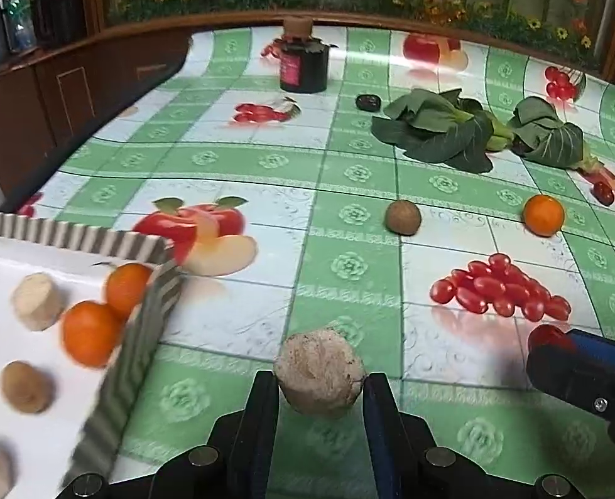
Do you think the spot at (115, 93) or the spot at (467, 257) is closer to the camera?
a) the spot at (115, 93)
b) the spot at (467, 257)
b
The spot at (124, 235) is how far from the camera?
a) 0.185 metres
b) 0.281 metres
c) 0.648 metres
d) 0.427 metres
a
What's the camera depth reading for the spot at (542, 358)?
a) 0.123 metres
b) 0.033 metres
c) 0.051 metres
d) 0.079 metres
a
